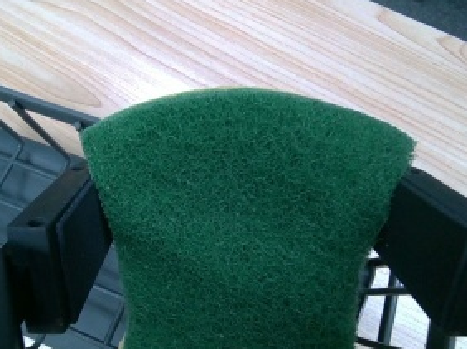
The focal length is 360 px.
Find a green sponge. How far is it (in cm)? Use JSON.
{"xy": [247, 176], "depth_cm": 8.1}
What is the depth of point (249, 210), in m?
0.082
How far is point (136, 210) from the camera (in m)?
0.082
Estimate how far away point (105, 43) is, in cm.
25.8
